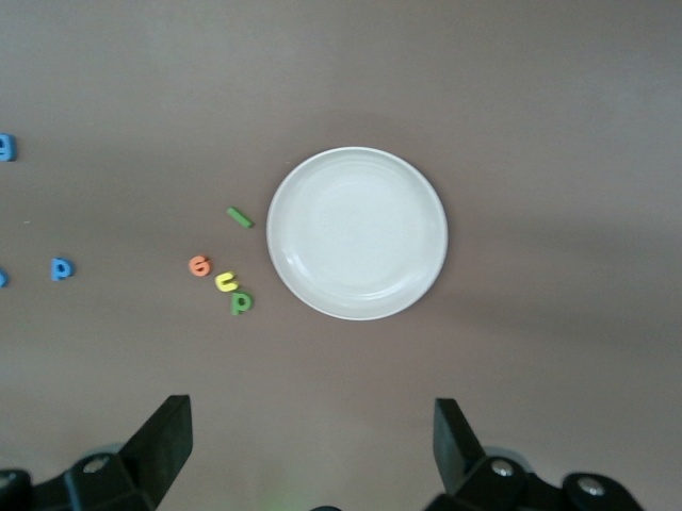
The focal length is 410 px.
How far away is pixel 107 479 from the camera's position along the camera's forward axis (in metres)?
0.101

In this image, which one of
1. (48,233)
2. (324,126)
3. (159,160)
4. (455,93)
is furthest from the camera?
(48,233)

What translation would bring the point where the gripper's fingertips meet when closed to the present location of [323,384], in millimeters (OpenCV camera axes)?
(-16, 112, 390)

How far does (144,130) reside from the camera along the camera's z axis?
48.0cm

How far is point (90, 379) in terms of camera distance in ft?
2.019

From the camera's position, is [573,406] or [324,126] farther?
[573,406]

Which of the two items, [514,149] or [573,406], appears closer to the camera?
[514,149]

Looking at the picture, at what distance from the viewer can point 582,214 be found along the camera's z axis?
0.434m

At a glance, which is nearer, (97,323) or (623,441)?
(623,441)

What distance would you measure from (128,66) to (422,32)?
325 millimetres

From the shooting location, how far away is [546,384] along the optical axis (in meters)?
0.501

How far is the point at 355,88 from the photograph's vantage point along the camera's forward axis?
1.412ft

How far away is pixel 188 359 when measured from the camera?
0.576 m

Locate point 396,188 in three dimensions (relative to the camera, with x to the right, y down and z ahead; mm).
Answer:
(58, -74, 449)

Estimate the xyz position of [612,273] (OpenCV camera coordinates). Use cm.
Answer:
(29.4, 1.7, 44.8)

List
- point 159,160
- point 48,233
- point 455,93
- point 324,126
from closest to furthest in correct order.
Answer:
point 455,93
point 324,126
point 159,160
point 48,233

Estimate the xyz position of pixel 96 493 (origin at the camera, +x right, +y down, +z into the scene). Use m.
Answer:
(-0.058, 0.055, 0.096)

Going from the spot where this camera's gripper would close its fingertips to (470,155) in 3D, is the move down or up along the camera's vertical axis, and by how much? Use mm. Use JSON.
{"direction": "up", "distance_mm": 167}

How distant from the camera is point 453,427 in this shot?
0.408 ft

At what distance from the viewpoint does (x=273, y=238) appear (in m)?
0.470

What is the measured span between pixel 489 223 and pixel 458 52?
0.178 m

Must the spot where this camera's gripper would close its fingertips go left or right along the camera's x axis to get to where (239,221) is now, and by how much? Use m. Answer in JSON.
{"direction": "left", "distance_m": 0.114}

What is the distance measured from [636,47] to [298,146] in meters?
0.340

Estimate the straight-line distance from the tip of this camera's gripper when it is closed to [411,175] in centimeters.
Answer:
31.4

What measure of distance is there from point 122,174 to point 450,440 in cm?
51.0

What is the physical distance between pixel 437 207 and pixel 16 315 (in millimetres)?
617

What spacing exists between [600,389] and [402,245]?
0.298 meters
